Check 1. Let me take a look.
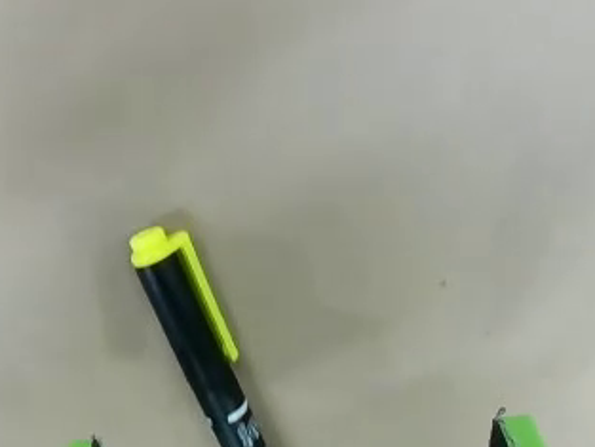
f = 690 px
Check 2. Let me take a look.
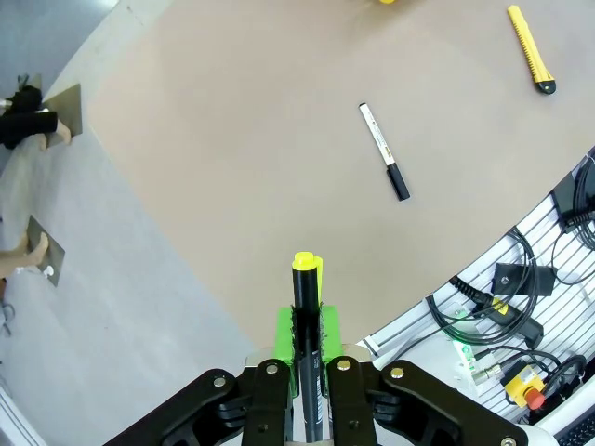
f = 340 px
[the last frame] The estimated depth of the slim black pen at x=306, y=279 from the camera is 5.5 inches.
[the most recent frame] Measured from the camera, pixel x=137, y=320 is 62.6 inches away.
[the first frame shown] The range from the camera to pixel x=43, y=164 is 6.0 inches.
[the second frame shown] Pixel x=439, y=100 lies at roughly 15.8 inches from the camera.
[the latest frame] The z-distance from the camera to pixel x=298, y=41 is 16.4 inches.
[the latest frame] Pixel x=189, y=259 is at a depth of 19.6 inches.
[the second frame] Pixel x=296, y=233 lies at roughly 18.3 inches from the camera.
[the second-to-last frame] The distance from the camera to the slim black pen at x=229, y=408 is 6.3 inches.
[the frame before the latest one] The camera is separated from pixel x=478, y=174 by 6.1 inches.
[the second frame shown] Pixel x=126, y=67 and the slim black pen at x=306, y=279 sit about 20.2 inches from each other.
